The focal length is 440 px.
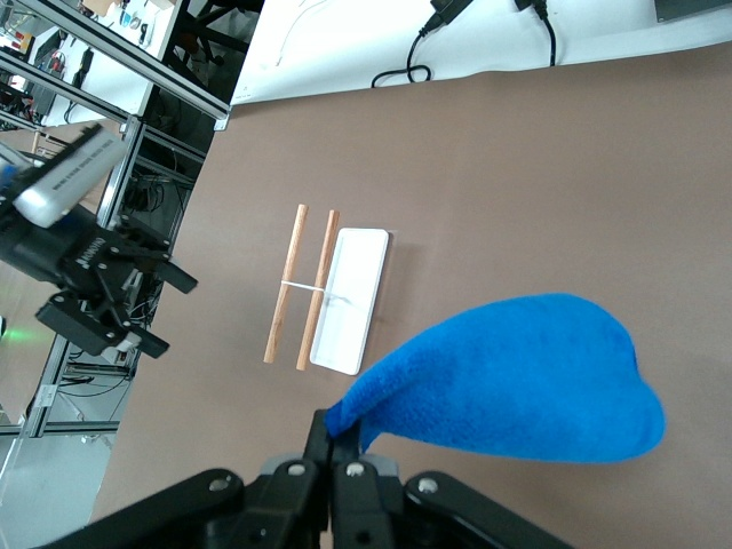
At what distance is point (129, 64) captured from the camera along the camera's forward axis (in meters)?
1.014

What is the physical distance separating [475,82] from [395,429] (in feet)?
2.207

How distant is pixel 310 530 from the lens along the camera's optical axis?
0.368ft

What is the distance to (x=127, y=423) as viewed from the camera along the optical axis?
44.27 inches

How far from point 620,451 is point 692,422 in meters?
0.311

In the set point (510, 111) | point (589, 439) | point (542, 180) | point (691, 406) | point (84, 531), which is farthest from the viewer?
point (510, 111)

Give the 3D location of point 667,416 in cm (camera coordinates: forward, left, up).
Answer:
(45.2, -30.8, -14.5)

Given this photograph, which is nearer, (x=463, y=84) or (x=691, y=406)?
(x=691, y=406)

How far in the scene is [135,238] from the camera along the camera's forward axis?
46.1 centimetres

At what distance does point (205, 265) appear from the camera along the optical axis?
107.2 cm

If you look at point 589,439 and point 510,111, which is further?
point 510,111

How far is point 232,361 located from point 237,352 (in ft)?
0.071

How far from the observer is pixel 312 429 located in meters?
0.144

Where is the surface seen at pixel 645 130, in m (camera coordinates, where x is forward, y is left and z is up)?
(0.532, -0.336, 0.176)

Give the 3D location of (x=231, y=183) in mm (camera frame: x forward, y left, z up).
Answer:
(1086, 337, 228)

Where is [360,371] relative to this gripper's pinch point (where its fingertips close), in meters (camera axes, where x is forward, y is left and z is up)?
(0.546, 0.002, -0.092)

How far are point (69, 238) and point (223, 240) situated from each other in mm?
640

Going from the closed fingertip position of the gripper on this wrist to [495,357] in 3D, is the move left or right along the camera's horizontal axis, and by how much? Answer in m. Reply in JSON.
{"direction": "right", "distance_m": 0.065}

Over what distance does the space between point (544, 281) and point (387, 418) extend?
461 mm

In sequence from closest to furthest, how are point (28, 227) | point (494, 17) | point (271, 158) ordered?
point (28, 227) → point (494, 17) → point (271, 158)

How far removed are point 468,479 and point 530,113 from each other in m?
0.509

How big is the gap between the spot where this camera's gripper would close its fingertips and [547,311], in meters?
0.122

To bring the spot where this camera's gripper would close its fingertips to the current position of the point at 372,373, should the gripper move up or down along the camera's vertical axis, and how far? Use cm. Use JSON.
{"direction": "up", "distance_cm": 2.6}

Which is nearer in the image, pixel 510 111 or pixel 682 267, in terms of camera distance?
pixel 682 267

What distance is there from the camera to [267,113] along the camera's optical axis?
1060 millimetres

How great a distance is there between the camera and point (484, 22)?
721 mm

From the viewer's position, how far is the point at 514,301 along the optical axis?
0.217 m
